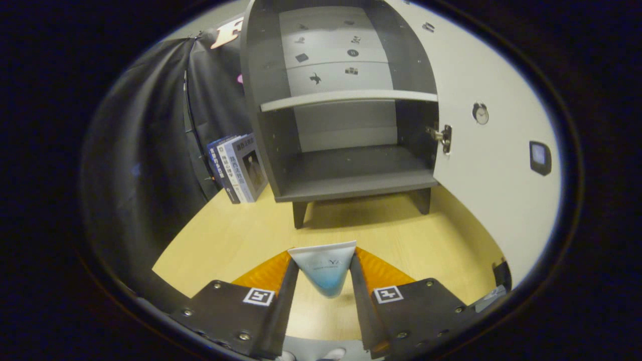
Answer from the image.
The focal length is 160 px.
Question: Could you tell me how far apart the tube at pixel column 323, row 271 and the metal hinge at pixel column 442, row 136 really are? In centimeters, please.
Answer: It's about 31.6 cm.

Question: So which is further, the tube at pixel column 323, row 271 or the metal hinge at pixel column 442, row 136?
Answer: The metal hinge is deeper.

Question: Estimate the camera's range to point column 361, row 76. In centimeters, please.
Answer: I'd say 39.5 cm.

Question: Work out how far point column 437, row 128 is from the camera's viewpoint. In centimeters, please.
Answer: 26.6 cm.

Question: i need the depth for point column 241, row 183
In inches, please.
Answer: Looks like 19.4 in.

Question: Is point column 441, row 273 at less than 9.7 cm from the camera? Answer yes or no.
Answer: No

